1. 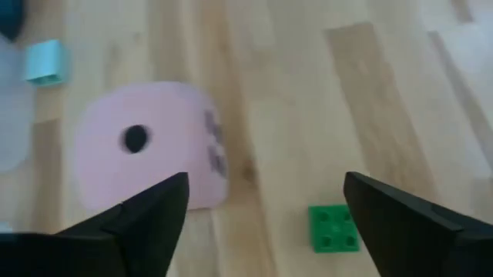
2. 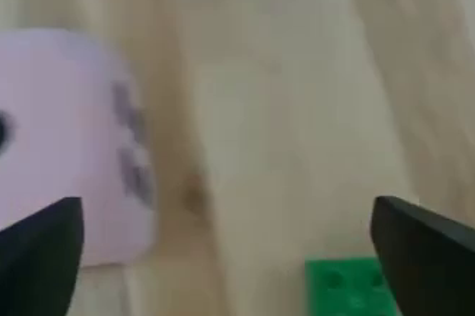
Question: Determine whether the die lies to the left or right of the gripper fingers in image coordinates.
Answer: Left.

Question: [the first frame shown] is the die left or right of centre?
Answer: Left.

